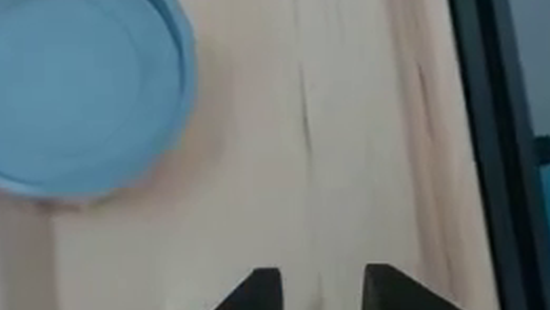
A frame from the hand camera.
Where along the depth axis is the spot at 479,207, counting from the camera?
20.9cm.
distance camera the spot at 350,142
20.5cm.
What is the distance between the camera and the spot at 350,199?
20.1cm.
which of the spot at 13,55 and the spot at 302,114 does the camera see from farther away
The spot at 302,114.
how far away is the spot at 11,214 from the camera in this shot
17.7cm.
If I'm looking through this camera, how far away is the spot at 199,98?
19.6cm.
